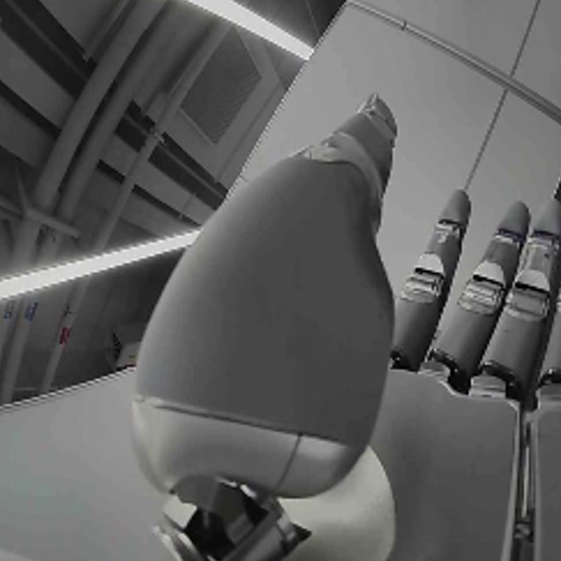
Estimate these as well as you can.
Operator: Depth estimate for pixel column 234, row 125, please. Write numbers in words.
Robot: three hundred seventeen centimetres
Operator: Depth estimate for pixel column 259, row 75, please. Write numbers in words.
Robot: two hundred eighty-nine centimetres
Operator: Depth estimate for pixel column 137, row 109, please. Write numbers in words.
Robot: two hundred twenty-six centimetres
